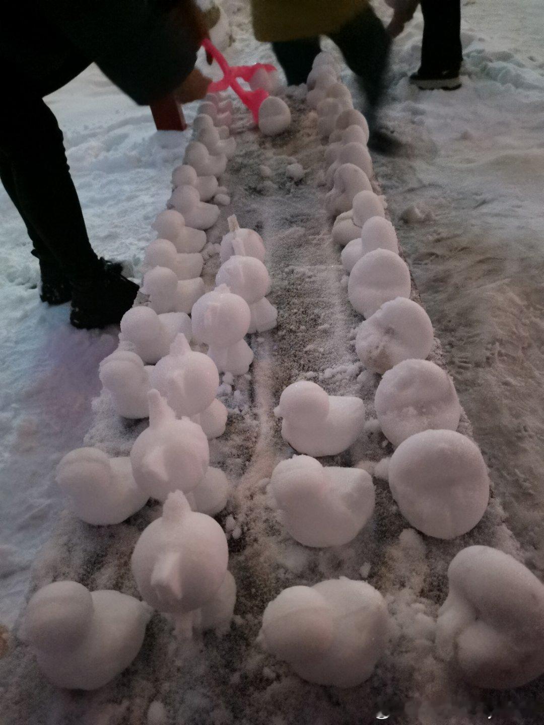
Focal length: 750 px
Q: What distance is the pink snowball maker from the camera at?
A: 135 centimetres
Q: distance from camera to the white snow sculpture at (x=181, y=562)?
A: 55 centimetres
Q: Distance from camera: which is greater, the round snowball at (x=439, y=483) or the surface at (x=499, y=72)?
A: The surface at (x=499, y=72)
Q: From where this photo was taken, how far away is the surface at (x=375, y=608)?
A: 57 centimetres
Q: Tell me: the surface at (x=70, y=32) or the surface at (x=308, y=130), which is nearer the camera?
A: The surface at (x=70, y=32)
